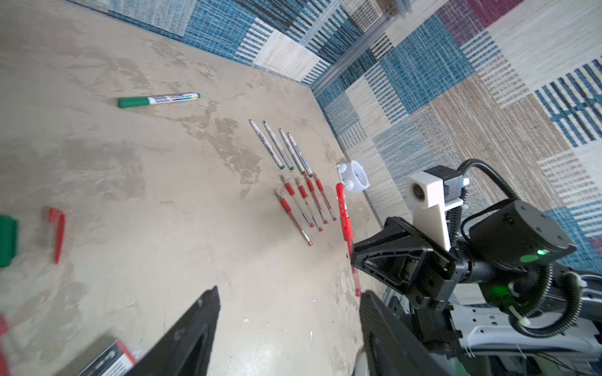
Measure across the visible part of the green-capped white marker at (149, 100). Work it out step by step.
True size ~ 13.6 cm
Edge pixels: (117, 103), (200, 97)
Size in the image = sqrt((200 - 117)**2 + (103 - 97)**2) = 83 px
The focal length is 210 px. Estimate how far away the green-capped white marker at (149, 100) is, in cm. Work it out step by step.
Distance = focal length * true size / size in the image = 210 * 13.6 / 83 = 34.4 cm
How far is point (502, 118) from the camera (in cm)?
58.6
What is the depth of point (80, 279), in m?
0.209
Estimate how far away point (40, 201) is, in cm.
21.2
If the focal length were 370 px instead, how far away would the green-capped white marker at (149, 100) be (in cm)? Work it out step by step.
Distance = focal length * true size / size in the image = 370 * 13.6 / 83 = 60.6 cm
